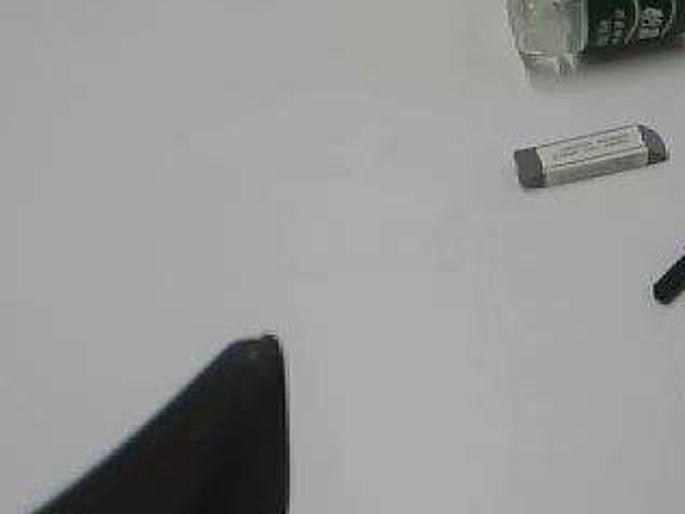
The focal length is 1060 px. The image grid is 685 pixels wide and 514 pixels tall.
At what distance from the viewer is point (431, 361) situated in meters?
0.401

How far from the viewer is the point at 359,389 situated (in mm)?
399

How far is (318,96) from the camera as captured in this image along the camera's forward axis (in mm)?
486

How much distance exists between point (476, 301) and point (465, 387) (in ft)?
0.120

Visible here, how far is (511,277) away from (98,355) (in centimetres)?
15.9

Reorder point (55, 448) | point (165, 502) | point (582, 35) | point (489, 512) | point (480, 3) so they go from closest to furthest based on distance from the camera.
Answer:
1. point (165, 502)
2. point (489, 512)
3. point (55, 448)
4. point (582, 35)
5. point (480, 3)

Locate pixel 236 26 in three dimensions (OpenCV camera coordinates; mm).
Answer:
(-52, -112, 520)

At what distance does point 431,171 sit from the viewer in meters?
0.452

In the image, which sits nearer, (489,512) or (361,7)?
(489,512)

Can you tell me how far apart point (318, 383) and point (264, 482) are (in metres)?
0.290

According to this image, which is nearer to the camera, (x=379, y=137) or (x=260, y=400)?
(x=260, y=400)

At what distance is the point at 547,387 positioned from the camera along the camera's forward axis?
388 mm

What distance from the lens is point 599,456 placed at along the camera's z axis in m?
0.370

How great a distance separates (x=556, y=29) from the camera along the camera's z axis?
452 mm

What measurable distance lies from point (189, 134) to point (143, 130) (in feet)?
0.069

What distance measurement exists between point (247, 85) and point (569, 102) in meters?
0.149

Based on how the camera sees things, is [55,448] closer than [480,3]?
Yes

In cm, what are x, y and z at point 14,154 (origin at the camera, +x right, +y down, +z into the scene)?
(-14.4, -4.6, 49.0)

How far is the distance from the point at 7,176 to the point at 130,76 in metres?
0.071

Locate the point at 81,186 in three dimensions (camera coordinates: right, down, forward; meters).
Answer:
(-0.111, -0.031, 0.474)

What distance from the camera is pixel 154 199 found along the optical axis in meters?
0.464

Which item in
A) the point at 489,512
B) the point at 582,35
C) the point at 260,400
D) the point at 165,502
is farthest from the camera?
the point at 582,35

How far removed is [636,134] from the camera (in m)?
0.438
